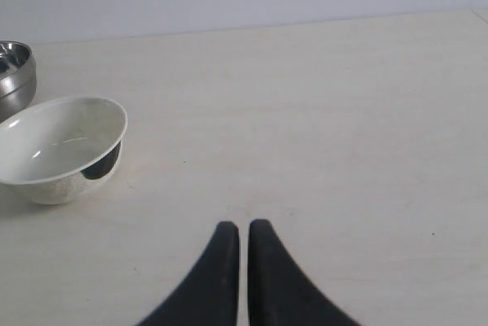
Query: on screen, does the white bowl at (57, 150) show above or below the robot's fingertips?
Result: above
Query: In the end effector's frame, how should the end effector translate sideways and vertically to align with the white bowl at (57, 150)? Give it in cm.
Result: left: 18.6 cm; down: 8.0 cm
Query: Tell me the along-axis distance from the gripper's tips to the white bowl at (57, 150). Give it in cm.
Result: 28.4 cm
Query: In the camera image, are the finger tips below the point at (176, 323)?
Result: no
